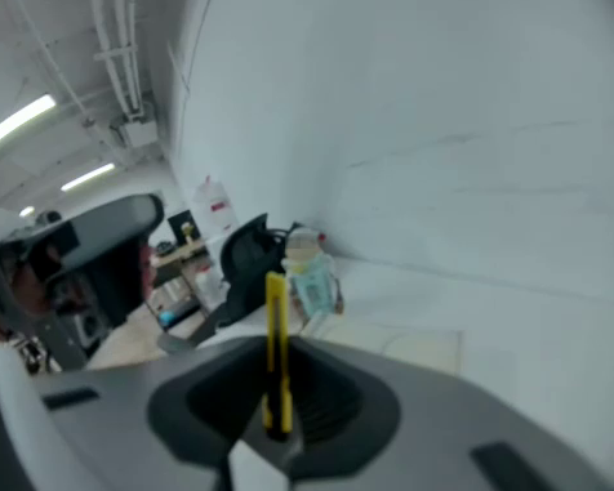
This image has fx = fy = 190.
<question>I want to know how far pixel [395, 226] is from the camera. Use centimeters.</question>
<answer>51.0 centimeters.</answer>
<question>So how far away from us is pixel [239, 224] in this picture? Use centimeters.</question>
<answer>157.7 centimeters.</answer>
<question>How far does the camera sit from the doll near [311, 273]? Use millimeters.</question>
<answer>390 millimeters.</answer>
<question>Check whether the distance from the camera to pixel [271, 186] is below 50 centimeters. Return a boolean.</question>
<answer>False</answer>
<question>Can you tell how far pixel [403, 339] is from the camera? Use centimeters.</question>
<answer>26.0 centimeters.</answer>
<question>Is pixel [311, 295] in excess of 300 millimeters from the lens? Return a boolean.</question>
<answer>True</answer>
